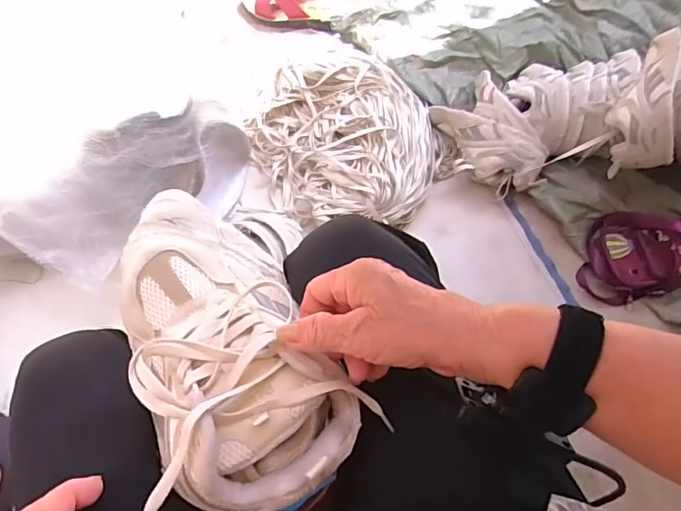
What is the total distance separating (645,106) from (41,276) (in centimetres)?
102.3

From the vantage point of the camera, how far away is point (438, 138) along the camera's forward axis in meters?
0.95

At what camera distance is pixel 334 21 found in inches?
41.65

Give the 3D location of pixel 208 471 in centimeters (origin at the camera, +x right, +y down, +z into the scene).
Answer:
(-7.6, 12.3, 28.0)

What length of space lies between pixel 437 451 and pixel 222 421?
0.14 metres

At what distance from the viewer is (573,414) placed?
25.8 cm

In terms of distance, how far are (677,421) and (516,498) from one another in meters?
0.11

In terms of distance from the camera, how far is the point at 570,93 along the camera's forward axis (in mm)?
894

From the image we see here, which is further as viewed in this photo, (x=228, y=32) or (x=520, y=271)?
(x=228, y=32)

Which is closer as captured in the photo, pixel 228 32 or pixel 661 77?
pixel 661 77

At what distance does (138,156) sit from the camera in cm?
67.5

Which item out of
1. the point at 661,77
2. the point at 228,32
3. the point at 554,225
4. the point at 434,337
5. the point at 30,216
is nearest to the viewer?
the point at 434,337

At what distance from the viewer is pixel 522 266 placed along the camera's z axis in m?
0.90

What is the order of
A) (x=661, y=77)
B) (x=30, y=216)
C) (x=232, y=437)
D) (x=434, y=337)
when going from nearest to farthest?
(x=434, y=337), (x=232, y=437), (x=30, y=216), (x=661, y=77)

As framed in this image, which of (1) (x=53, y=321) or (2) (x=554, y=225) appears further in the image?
(2) (x=554, y=225)

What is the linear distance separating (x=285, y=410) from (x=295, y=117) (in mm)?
725

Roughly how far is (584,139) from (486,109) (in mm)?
189

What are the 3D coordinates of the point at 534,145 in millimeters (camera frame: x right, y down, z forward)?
(326, -187, 872)

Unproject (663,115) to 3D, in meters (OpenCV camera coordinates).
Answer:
(0.477, -0.208, 0.776)

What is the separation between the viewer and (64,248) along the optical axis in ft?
2.12

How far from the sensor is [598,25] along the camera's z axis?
1105mm

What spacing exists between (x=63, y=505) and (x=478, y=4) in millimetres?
1212

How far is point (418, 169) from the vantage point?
887mm
